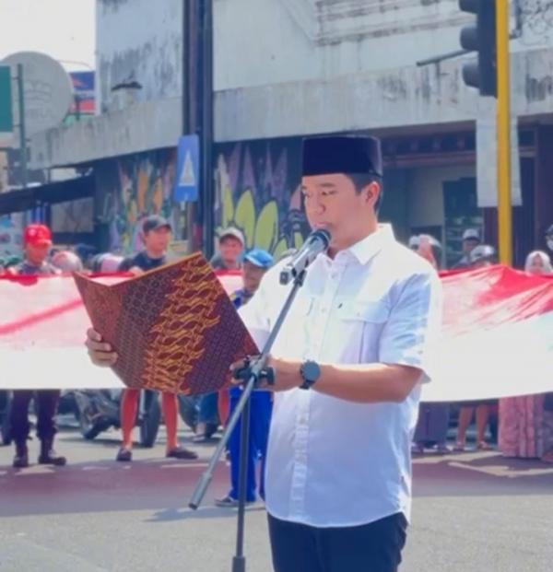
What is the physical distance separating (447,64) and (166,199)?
7712mm

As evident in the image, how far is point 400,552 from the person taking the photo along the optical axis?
483 centimetres

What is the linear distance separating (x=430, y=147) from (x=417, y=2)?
7.50 ft

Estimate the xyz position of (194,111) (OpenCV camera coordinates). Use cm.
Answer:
(-107, -225, 2222)

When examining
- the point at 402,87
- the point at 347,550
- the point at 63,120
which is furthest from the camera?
the point at 63,120

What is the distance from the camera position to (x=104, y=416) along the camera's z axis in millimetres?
16281

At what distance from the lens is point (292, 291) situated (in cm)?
455

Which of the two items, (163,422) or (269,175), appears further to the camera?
(269,175)

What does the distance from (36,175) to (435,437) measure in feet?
74.0

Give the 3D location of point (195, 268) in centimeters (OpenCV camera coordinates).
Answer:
(-22, -5, 473)

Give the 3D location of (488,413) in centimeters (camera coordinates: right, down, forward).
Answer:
(189, 114, 1532)

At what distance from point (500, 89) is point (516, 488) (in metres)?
4.14

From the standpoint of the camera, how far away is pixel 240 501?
4.71m

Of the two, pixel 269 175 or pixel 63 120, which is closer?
pixel 269 175

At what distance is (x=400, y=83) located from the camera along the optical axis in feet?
72.4

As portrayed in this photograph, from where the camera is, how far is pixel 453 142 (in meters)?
23.3

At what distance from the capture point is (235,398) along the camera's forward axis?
1084 centimetres

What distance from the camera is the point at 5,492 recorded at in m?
12.3

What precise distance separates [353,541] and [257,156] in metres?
21.1

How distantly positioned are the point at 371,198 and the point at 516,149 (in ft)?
35.6

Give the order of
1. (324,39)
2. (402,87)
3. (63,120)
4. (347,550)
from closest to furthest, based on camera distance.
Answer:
(347,550), (402,87), (324,39), (63,120)

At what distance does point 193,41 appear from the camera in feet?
72.0
